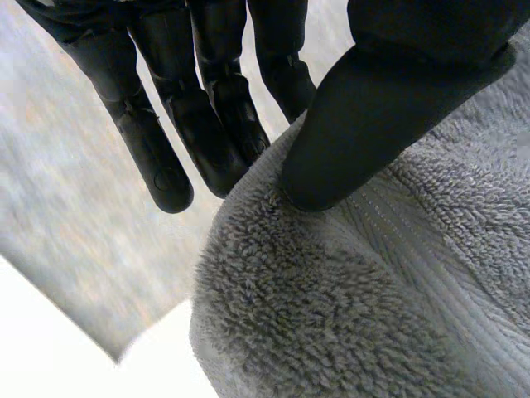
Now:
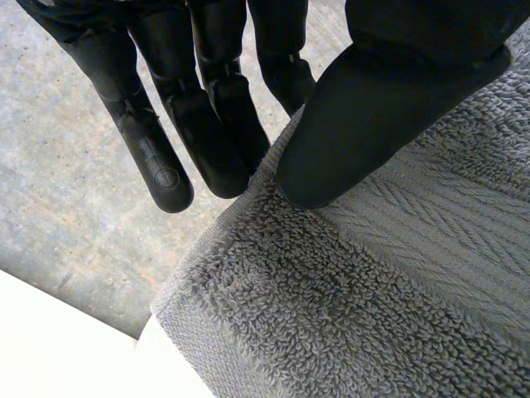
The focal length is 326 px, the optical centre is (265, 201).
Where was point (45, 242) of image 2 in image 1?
[71, 267]
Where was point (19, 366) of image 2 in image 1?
[40, 376]
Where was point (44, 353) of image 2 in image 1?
[56, 367]
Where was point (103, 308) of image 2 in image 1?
[99, 332]
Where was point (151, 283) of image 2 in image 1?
[146, 320]
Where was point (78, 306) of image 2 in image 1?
[79, 325]
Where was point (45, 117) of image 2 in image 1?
[108, 172]
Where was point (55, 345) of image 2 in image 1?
[63, 361]
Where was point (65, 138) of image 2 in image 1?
[117, 191]
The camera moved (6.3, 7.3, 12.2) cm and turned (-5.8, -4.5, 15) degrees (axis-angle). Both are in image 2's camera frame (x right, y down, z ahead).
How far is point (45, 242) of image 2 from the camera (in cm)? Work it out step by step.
Same point in image 1: (71, 267)
Lens distortion: small
With the camera's turn undone = (71, 267) rotated by (5.8, 4.5, -15) degrees = (125, 273)
Disparity in x = 125 - 45 = 80 px
Pixels from centre = 125 - 265 = -140 px
Depth = (focal length · move right - pixels from centre · move ahead) / disparity = (326 · 6.3 - (-140) · 12.2) / 80 = (2053.8 - (-1708)) / 80 = 3761.8 / 80 = 47.0 cm
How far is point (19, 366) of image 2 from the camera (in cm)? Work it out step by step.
Same point in image 1: (40, 376)
Lens distortion: small
With the camera's turn undone = (40, 376) rotated by (5.8, 4.5, -15) degrees = (129, 373)
Disparity in x = 129 - 19 = 110 px
Pixels from centre = 129 - 265 = -136 px
Depth = (focal length · move right - pixels from centre · move ahead) / disparity = (326 · 6.3 - (-136) · 12.2) / 110 = (2053.8 - (-1659.2)) / 110 = 3713 / 110 = 33.8 cm
